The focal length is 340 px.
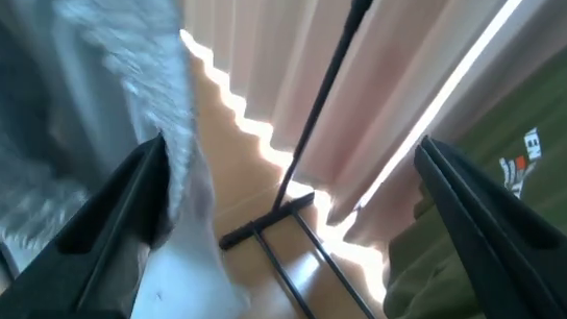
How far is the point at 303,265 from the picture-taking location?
1039 millimetres

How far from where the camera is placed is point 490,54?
1.849 feet

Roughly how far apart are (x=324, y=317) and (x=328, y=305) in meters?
0.035

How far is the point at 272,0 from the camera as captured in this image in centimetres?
85.1

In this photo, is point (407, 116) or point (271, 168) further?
point (271, 168)

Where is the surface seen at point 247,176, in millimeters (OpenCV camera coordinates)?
(-126, 61, 1178)

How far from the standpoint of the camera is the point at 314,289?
100.5 centimetres

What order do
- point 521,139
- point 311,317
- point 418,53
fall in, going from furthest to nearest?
1. point 311,317
2. point 418,53
3. point 521,139

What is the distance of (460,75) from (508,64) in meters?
0.076

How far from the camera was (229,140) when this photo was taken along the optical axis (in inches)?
49.33

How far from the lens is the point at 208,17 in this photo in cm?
107.2

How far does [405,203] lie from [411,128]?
0.723 feet

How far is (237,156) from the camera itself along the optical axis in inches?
47.98

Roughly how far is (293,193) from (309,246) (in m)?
0.185

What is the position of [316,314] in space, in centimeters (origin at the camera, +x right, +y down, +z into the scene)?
(9.4, 44.7, 96.9)

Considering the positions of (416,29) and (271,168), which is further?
(271,168)

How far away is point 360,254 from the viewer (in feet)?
3.555

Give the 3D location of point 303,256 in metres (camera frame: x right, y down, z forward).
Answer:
(0.063, 0.305, 1.053)

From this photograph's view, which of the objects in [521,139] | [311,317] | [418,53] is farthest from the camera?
[311,317]

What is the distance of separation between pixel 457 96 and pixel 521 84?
0.340 ft

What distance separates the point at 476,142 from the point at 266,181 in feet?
2.353

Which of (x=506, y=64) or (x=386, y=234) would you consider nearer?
(x=506, y=64)

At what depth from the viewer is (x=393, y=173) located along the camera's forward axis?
81.0cm
